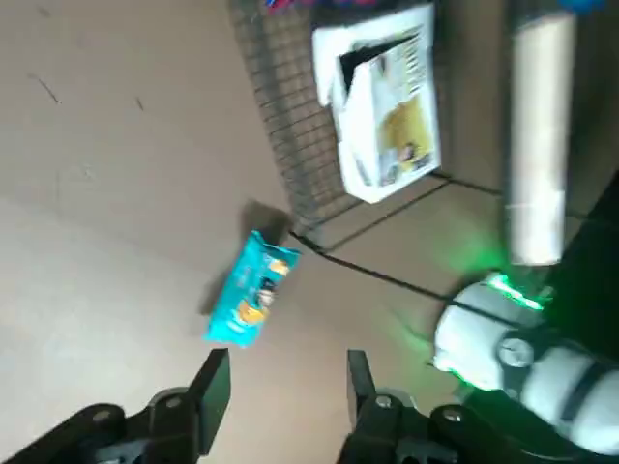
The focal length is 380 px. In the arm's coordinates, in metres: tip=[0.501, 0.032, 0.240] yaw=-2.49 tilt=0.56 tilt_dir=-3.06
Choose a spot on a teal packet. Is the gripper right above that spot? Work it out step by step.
Teal packet: pixel (263, 265)
Spot straight below the gripper: (187, 210)
Gap right in the image ≈ 0.054 m
Gap up in the image ≈ -0.053 m
Image right, in the arm's axes = (cos(yaw), sin(yaw)) = (cos(-2.49), sin(-2.49)) = (-0.795, -0.606)
Image up, in the arm's axes = (-sin(yaw), cos(yaw)) = (0.606, -0.795)
Move = gap right × image right + gap up × image up = 0.054 × (-0.795, -0.606) + (-0.053) × (0.606, -0.795) = (-0.075, 0.009) m
Target = tip + move = (0.501, 0.032) + (-0.075, 0.009) = (0.426, 0.041) m
Length of the move = √((-0.075)² + 0.009²) = 0.076 m
Lined up (within 0.02 m)? 0.076 ≥ 0.02, so no
